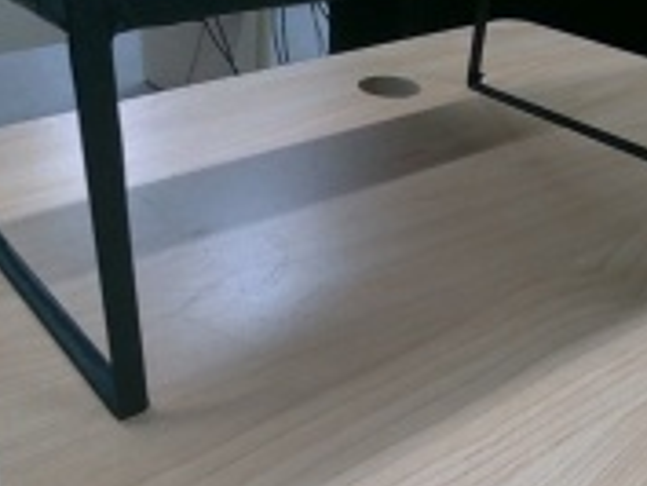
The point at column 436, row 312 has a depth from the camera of 41 cm.
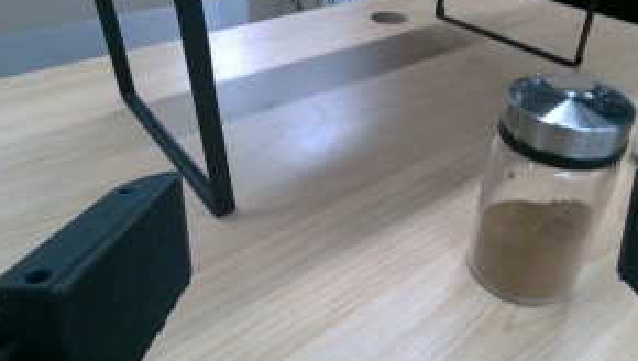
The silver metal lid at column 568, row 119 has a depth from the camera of 20 cm.
